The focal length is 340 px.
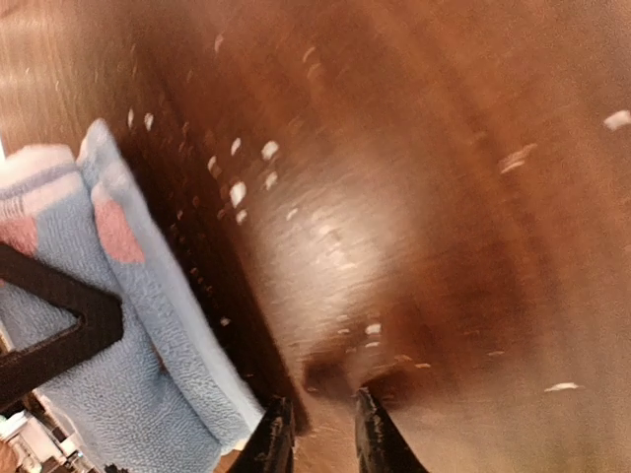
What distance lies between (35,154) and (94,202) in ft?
0.09

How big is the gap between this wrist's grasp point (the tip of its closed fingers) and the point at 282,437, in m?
0.02

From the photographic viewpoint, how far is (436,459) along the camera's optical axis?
0.09 meters

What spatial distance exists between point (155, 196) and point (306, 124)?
61 mm

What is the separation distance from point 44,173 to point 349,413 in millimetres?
128

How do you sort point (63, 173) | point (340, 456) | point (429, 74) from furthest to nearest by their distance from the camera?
point (340, 456) → point (63, 173) → point (429, 74)

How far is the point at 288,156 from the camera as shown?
81 mm

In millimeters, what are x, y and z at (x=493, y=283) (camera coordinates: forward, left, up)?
(70, -40, -11)

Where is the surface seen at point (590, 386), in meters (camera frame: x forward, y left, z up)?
(0.066, -0.076, -0.043)

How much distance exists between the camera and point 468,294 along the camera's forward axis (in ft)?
0.24

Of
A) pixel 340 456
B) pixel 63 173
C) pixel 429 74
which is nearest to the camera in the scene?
pixel 429 74

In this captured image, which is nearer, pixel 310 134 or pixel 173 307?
pixel 310 134

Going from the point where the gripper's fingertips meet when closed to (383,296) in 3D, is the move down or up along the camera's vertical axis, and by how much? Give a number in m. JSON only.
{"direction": "up", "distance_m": 0.039}

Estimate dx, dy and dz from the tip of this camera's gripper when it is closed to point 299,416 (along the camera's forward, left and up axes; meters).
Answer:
(0.020, 0.010, -0.013)

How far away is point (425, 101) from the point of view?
0.210 feet

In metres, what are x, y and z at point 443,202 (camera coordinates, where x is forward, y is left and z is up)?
(0.070, -0.027, 0.007)

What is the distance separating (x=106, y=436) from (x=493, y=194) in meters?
0.13

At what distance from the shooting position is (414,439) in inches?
3.73

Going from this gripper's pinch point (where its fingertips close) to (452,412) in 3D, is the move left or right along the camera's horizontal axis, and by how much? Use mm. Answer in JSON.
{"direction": "right", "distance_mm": 38}

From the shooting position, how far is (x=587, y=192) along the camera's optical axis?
5.5cm

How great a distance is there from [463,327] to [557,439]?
58 millimetres

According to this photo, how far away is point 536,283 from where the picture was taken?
0.216ft

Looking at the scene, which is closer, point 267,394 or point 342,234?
point 342,234

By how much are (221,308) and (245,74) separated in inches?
2.91

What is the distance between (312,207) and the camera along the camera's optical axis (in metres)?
0.08

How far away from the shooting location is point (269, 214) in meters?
0.09
